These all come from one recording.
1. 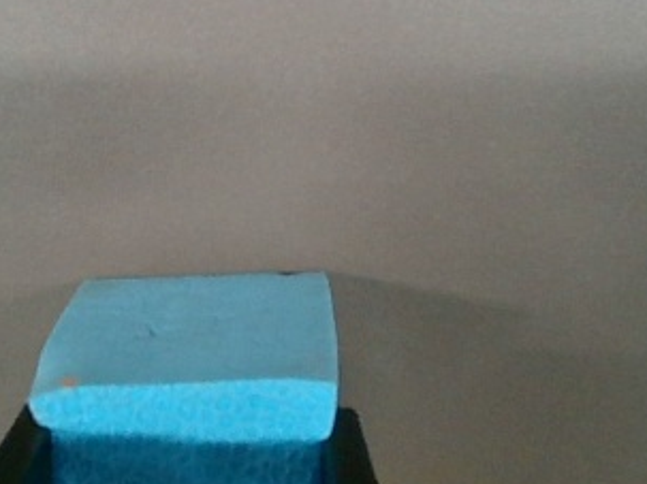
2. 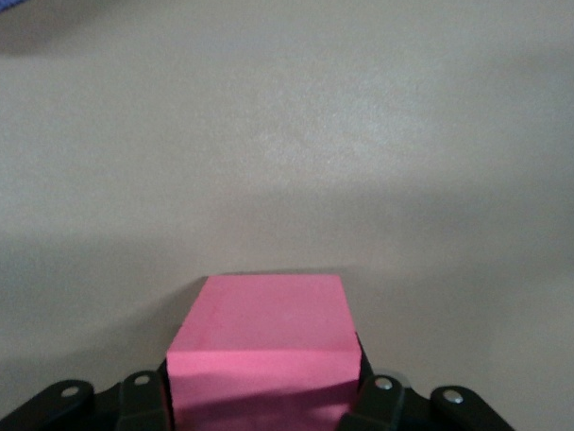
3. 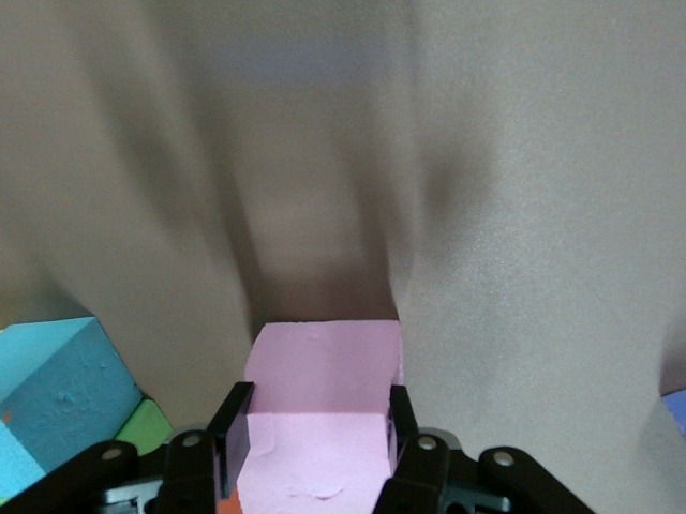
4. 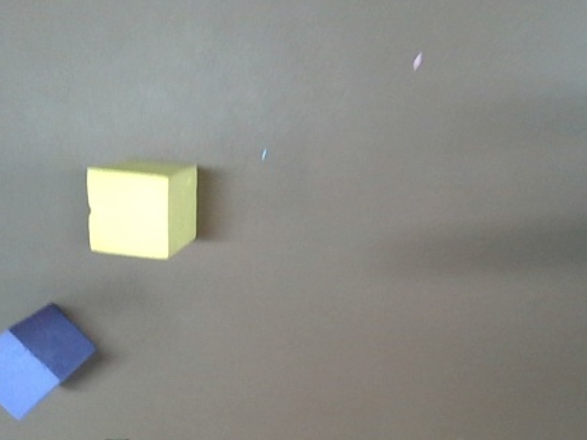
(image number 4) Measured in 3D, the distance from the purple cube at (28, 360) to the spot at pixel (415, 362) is 31.5 cm.
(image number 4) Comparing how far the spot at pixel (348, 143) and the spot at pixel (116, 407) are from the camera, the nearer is the spot at pixel (348, 143).
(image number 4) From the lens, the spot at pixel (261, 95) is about 42.4 cm away.
